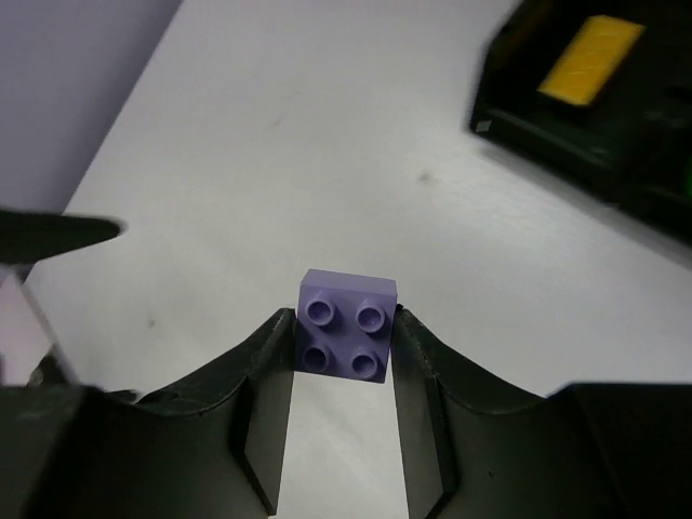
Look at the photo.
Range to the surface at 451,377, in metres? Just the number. 0.084
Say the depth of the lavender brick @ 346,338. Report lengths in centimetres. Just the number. 13.5
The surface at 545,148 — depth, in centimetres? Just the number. 28.7
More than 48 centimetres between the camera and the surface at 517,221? nope
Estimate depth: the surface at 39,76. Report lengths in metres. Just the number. 0.559
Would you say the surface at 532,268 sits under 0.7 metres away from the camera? yep
